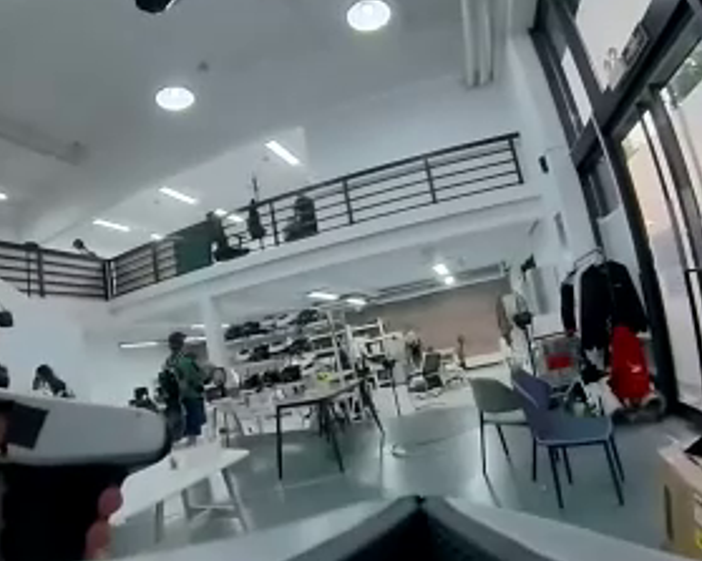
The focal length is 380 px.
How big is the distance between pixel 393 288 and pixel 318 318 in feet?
3.95

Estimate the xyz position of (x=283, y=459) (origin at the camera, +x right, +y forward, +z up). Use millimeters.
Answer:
(-767, 3803, -1883)

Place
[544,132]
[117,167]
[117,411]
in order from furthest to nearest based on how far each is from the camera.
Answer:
[117,167], [544,132], [117,411]

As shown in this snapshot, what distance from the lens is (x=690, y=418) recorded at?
196.5cm

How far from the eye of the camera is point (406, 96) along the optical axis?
5.30 m

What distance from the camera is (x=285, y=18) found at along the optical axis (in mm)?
4086

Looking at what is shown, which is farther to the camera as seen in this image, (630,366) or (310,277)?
(310,277)

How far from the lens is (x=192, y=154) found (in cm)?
600.8

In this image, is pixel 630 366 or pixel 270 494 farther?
pixel 270 494

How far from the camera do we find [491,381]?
2.20 m

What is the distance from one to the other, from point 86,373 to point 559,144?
697.3 centimetres

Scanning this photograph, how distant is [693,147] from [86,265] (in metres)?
7.53

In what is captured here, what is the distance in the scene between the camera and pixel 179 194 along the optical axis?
613.7 centimetres

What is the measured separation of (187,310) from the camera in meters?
5.73

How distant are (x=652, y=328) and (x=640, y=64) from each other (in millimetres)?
1959

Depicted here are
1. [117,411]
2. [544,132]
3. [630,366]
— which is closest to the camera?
[117,411]

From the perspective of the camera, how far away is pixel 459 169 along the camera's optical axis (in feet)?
16.09

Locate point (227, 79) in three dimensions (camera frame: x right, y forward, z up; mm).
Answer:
(-1694, 4810, 2682)

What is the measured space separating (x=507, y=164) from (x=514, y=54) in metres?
1.42

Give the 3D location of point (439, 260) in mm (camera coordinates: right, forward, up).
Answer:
(1245, 5293, 300)

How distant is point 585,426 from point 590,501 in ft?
1.42

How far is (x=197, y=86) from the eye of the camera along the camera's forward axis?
190.15 inches

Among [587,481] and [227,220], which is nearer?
[587,481]
